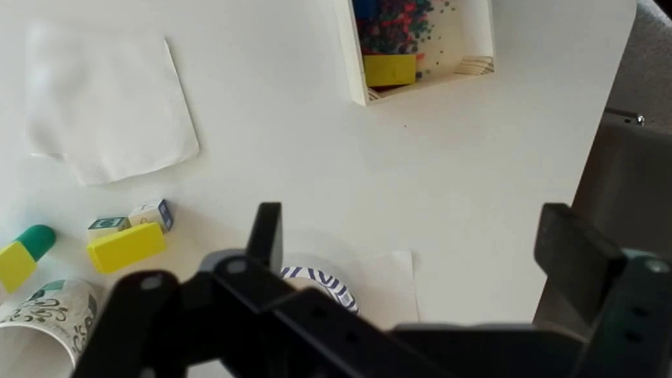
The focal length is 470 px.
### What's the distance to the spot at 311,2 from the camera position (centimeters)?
approximately 46.5 cm

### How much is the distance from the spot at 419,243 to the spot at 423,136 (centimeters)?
approximately 12.7 cm

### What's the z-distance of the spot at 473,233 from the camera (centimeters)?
approximately 57.7 cm

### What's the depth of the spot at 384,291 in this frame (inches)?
approximately 22.6 in

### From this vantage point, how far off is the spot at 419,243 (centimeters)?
approximately 56.5 cm

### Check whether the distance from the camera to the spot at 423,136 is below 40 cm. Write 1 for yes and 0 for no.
0

